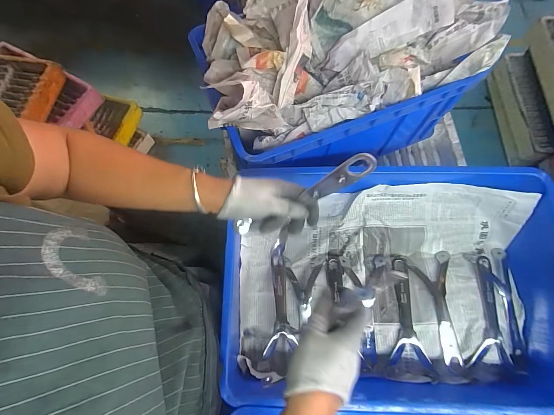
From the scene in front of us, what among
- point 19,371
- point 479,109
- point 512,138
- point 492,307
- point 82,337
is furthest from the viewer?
point 479,109

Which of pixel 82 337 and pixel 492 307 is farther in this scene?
pixel 492 307

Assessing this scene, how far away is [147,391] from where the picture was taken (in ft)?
0.710

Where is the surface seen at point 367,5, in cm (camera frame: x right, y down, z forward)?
(16.3, -36.4, 50.7)

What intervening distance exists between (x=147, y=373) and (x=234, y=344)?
25.2 centimetres

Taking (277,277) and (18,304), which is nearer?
(18,304)

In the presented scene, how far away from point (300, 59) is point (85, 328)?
0.483 m

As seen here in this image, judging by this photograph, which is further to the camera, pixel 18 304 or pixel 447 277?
pixel 447 277

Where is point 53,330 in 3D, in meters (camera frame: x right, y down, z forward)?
(-0.140, 0.077, 0.177)

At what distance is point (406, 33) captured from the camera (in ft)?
1.704

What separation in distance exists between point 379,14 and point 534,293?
0.575 meters

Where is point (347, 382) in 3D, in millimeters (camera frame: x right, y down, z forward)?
(66, 165, 266)

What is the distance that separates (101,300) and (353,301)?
23.4 centimetres

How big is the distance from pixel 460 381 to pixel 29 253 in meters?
0.583

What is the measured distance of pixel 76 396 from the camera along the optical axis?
0.169 metres

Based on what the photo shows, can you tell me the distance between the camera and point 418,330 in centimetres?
47.4

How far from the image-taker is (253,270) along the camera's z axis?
1.717ft

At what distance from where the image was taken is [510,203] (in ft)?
1.561

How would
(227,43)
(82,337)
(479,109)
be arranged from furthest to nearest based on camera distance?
1. (479,109)
2. (227,43)
3. (82,337)

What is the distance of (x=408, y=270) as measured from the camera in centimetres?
51.9

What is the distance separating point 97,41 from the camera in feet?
5.554

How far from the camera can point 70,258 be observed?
0.205 meters
